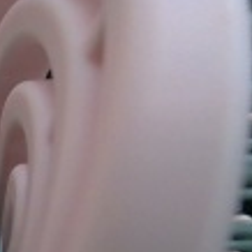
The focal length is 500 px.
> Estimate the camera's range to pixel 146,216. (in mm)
43 millimetres
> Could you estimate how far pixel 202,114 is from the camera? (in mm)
45 millimetres
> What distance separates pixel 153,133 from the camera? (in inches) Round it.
2 inches
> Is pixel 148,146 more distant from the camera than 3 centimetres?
yes
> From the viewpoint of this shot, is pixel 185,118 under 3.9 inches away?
yes
